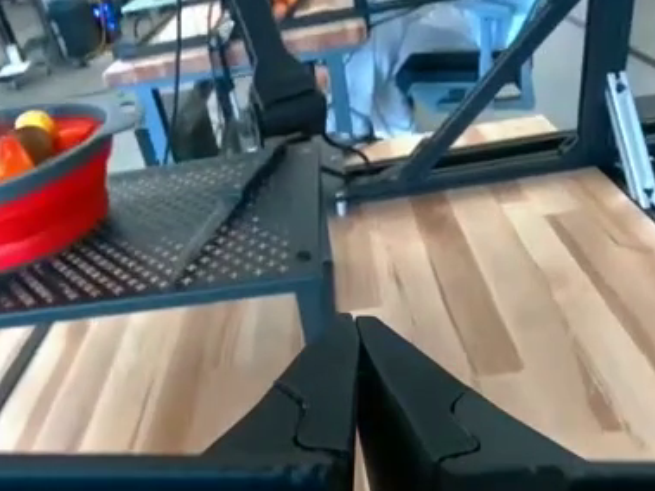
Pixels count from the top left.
The real-world distance between point 479,490 and point 40,377 is approximately 570 millimeters.
Between point 127,305 and point 140,242, the lens is nearest to point 127,305.
Relative to the camera, point 498,372 sits at a depth of 443 millimeters.
Point 40,377 is at a depth of 527 millimeters.
In camera coordinates, point 384,433 has a depth of 81 millimeters.
Relative to the camera, point 479,490 sits at a depth of 49 millimeters.
The camera sees point 173,415 at a depth of 460 millimeters.
